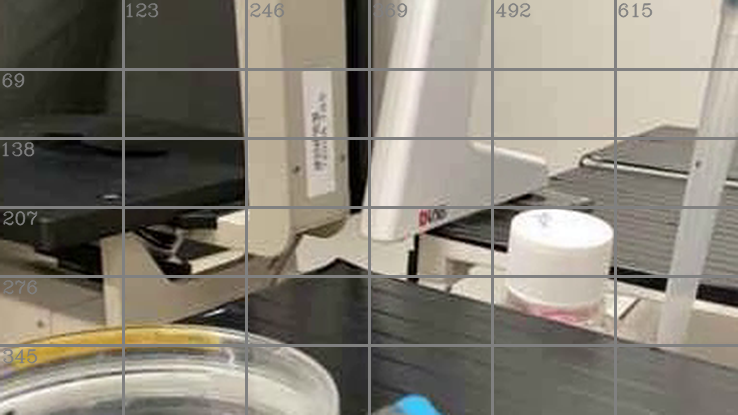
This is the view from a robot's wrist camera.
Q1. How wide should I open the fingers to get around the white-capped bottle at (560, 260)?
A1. Approx. 1.6 inches.

